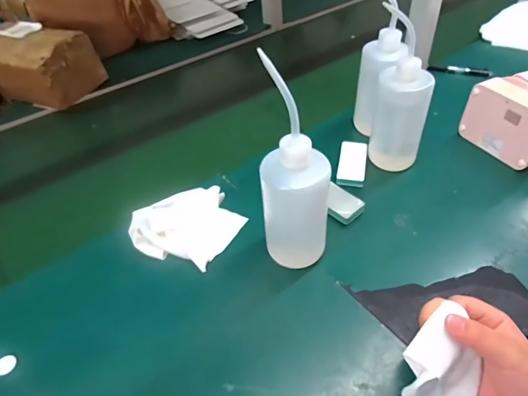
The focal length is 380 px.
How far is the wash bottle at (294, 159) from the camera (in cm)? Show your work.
Edge pixels: (275, 66), (279, 265)
Real size ≈ 22.0 cm
Size in the image = √((279 - 275)² + (265 - 66)²) = 199 px
Depth = focal length · real size / size in the image = 380 · 22.0 / 199 = 42.0 cm
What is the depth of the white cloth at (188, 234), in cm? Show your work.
Edge pixels: (130, 222), (247, 222)
Real size ≈ 15.8 cm
Size in the image = 247 - 130 = 117 px
Depth = focal length · real size / size in the image = 380 · 15.8 / 117 = 51.3 cm
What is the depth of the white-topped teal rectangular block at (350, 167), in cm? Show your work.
Edge pixels: (355, 142), (350, 186)
Real size ≈ 7.2 cm
Size in the image = √((355 - 350)² + (186 - 142)²) = 44 px
Depth = focal length · real size / size in the image = 380 · 7.2 / 44 = 62.2 cm
